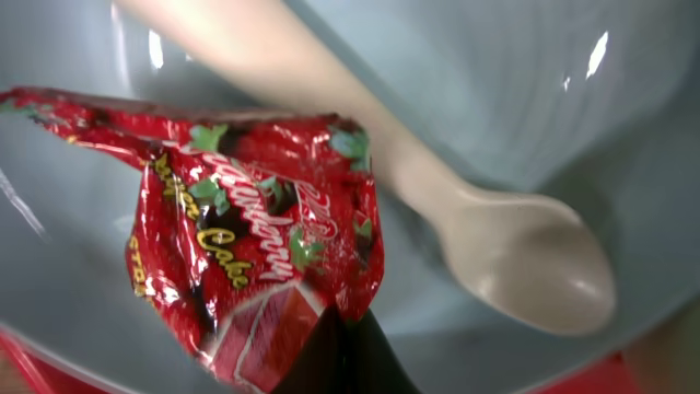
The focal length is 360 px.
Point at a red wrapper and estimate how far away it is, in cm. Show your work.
Location: (256, 247)
Edge pixels: (126, 249), (306, 117)
Span in pixels = sqrt((306 - 126)**2 + (249 - 117)**2) = 223 px
Real span ~ 4.7 cm
Distance from the camera = focal length * real span / span in pixels = 360 * 4.7 / 223 = 7.6 cm
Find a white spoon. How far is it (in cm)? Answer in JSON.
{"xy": [523, 253], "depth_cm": 9.2}
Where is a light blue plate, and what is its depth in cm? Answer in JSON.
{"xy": [543, 88], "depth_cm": 8.1}
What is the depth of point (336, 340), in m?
0.07
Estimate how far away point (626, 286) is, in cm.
9.3
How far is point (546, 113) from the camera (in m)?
0.08
